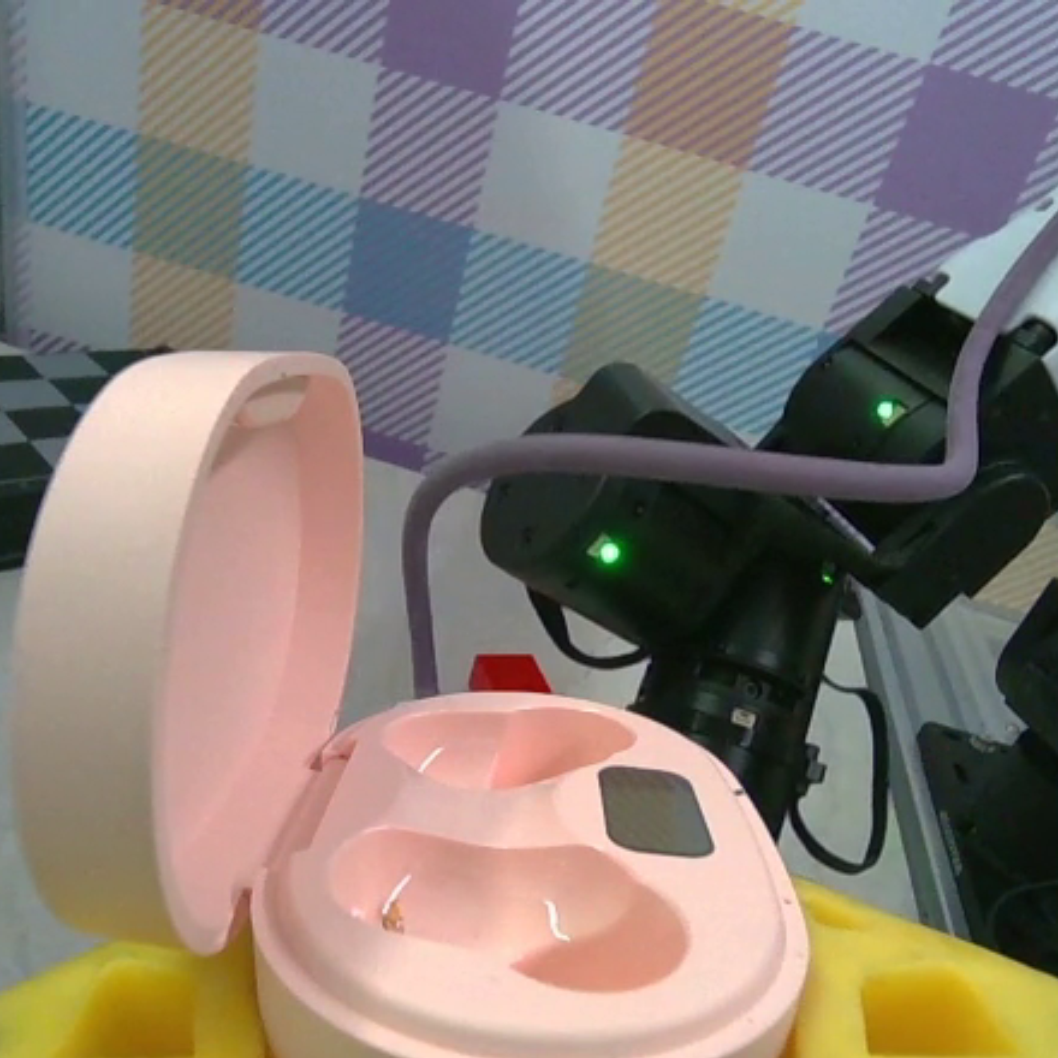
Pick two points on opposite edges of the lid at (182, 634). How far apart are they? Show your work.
True size ≈ 4.3 cm
Opposite edges: (137, 939), (225, 354)
Size in pixels = √((225 − 137)² + (939 − 354)²) = 592 px
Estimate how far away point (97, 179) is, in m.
0.722
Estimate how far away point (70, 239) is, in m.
0.748
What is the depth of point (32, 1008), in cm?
6.8
